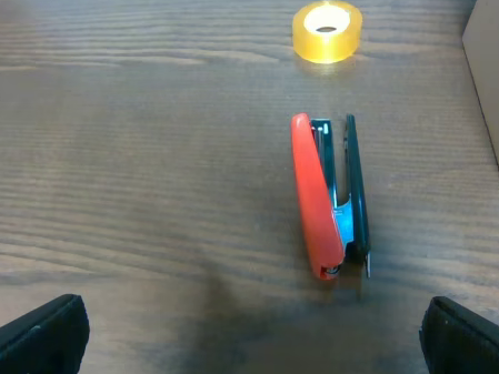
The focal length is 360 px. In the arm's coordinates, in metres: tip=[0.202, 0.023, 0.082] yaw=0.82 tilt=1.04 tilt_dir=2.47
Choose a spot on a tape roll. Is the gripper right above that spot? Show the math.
Tape roll: pixel (329, 20)
Spot straight below the gripper: (271, 363)
Gap right in the picture ≈ 0.051 m
Gap up in the picture ≈ 0.236 m
Picture right, in the arm's axes = (cos(yaw), sin(yaw)) = (cos(0.82), sin(0.82)) = (0.682, 0.731)
Picture up, in the arm's axes = (-sin(yaw), cos(yaw)) = (-0.731, 0.682)
Move = gap right · picture right + gap up · picture up = 0.051 · (0.682, 0.731) + 0.236 · (-0.731, 0.682) = (-0.138, 0.198) m
Goal = tip + move = (0.202, 0.023) + (-0.138, 0.198) = (0.064, 0.221) m
Distance to move = √((-0.138)² + 0.198²) = 0.241 m
Lined up (within 0.02 m)? 0.241 ≥ 0.02, so no
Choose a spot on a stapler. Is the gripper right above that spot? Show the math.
Stapler: pixel (333, 221)
Spot straight below the gripper: (271, 363)
Gap right in the picture ≈ 0.034 m
Gap up in the picture ≈ 0.062 m
Picture right, in the arm's axes = (cos(yaw), sin(yaw)) = (cos(0.82), sin(0.82)) = (0.682, 0.731)
Picture up, in the arm's axes = (-sin(yaw), cos(yaw)) = (-0.731, 0.682)
Move = gap right · picture right + gap up · picture up = 0.034 · (0.682, 0.731) + 0.062 · (-0.731, 0.682) = (-0.022, 0.067) m
Goal = tip + move = (0.202, 0.023) + (-0.022, 0.067) = (0.180, 0.090) m
Distance to move = √((-0.022)² + 0.067²) = 0.071 m
Lined up (within 0.02 m)? 0.071 ≥ 0.02, so no
